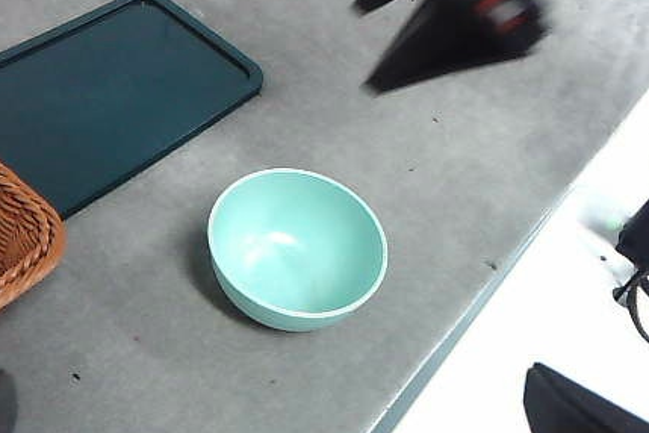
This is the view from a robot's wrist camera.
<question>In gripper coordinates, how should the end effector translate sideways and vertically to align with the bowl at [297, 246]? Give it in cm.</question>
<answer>1.7 right, then 12.2 down</answer>
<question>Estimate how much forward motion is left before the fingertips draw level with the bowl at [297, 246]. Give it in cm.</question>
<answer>35.8</answer>
